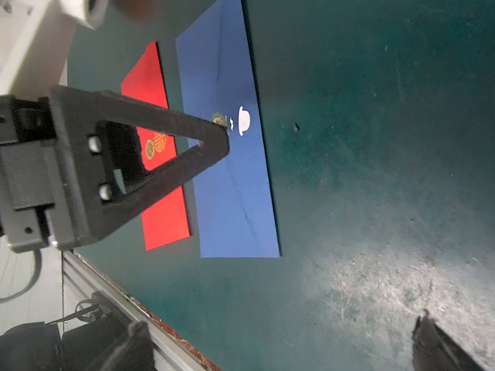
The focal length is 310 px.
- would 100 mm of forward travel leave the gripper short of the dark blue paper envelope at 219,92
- Yes.
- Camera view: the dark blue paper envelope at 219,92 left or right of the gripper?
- Left.
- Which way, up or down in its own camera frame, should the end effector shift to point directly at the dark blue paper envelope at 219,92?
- Up.
